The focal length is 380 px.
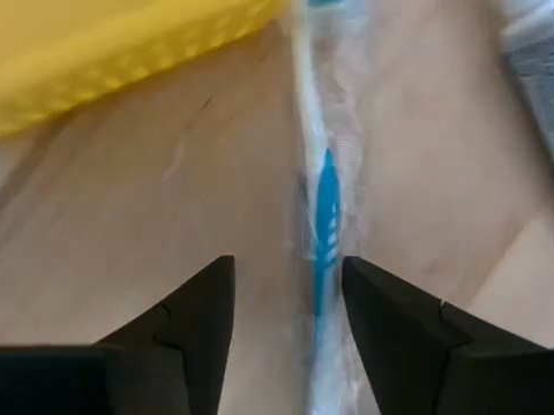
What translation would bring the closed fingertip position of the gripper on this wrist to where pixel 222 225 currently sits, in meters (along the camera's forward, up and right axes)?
(0.004, 0.015, -0.021)

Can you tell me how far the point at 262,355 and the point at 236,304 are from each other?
0.019 metres

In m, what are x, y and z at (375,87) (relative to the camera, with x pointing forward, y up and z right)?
(0.117, 0.037, 0.030)

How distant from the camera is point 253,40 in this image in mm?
109

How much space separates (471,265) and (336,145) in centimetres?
6.3

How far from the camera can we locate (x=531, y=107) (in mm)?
126

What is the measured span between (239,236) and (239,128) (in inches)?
1.29

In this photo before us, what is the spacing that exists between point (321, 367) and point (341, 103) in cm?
8.1

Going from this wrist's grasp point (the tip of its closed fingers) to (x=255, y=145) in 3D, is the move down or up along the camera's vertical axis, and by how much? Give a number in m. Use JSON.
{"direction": "up", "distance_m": 0.039}

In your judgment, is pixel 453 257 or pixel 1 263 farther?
pixel 453 257

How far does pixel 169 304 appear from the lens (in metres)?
0.074

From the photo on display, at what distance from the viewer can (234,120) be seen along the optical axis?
111mm

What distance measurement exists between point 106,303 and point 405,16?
0.415ft

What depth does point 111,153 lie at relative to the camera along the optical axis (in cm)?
10.6

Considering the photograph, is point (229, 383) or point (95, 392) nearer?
point (95, 392)

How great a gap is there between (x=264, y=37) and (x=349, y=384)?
11.2cm

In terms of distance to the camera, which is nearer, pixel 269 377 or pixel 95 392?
pixel 95 392

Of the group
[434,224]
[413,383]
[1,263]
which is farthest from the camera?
[434,224]

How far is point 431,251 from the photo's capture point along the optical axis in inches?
4.93

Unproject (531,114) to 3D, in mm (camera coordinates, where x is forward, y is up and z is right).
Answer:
(127, 31, 84)

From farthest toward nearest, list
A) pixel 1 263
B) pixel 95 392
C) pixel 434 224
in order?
pixel 434 224 → pixel 1 263 → pixel 95 392

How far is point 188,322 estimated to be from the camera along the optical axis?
0.067 metres

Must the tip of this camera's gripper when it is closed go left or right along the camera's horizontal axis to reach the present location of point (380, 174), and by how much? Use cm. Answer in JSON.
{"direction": "right", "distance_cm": 2.8}

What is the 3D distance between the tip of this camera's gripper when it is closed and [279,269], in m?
0.006

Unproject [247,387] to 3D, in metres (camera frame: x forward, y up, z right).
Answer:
(0.119, -0.058, -0.010)

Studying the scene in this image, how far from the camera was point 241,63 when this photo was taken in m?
0.109

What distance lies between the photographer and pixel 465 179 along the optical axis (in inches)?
4.91
